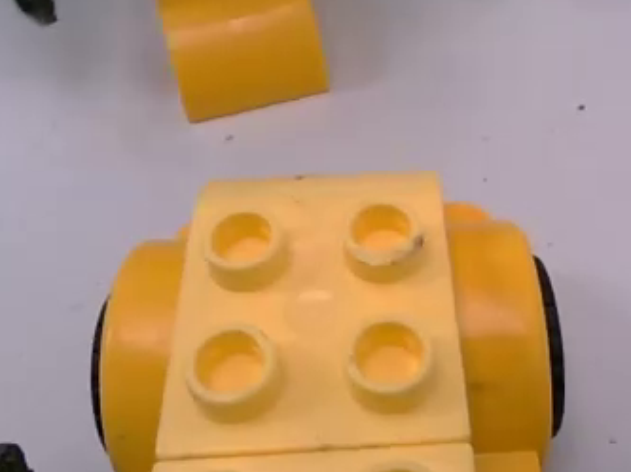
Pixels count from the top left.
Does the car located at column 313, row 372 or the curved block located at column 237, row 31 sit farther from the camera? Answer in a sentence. I think the curved block.
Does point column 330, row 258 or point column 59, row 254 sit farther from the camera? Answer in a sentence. I think point column 59, row 254.
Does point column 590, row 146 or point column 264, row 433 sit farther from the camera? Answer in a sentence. I think point column 590, row 146.
